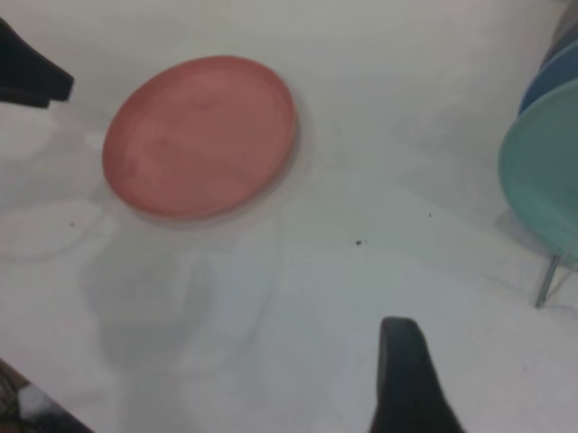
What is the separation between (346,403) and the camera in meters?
0.41

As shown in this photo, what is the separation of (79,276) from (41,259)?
0.05 metres

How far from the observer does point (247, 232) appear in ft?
1.66

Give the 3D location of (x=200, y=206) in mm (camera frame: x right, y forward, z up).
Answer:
(-81, 526, 14)

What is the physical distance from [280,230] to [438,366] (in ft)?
0.58

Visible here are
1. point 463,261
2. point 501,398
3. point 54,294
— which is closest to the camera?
point 501,398

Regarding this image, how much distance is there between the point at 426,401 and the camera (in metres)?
0.09

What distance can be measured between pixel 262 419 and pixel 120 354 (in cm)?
13.8

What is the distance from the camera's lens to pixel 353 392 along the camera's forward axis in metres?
0.41

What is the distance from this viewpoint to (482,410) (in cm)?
38.8

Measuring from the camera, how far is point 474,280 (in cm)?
43.5

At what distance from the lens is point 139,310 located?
1.602 feet

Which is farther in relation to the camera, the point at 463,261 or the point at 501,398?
the point at 463,261

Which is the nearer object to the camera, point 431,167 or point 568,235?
point 568,235

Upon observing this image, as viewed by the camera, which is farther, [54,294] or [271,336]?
[54,294]

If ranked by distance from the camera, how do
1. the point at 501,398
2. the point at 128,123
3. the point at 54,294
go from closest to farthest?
the point at 501,398 < the point at 54,294 < the point at 128,123

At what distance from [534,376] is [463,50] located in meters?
0.33

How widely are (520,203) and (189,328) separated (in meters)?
0.28

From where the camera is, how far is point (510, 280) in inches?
16.90

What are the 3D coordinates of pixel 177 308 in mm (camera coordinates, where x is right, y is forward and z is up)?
(-93, 481, -77)

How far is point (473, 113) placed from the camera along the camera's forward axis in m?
0.52

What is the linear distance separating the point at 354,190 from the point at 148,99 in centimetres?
26.1

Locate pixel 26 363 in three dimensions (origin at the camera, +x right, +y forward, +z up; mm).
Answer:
(-226, 487, -126)
